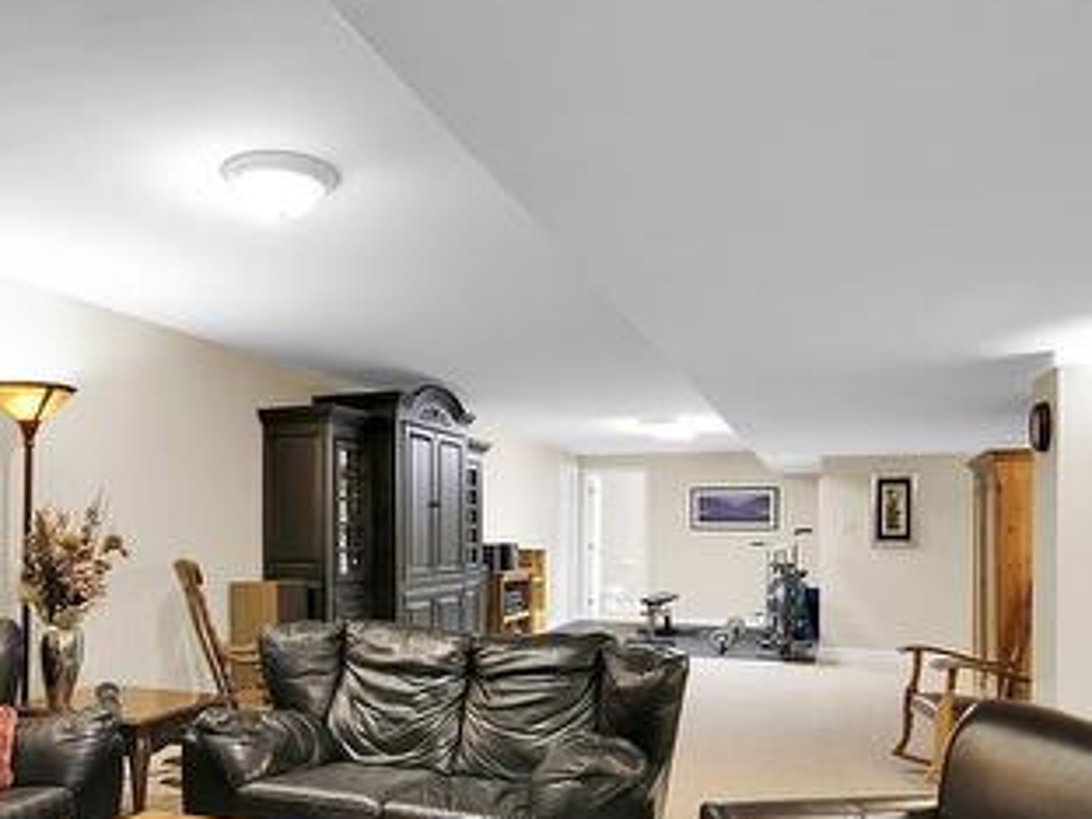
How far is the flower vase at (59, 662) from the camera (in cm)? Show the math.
Endpoints: (61, 626), (61, 710)
Physical size ~ 33.5 cm
Apparent size = 710 - 626 = 84 px
Focal length ~ 910 px
Distance = focal length * physical size / apparent size = 910 * 33.5 / 84 = 362.9 cm
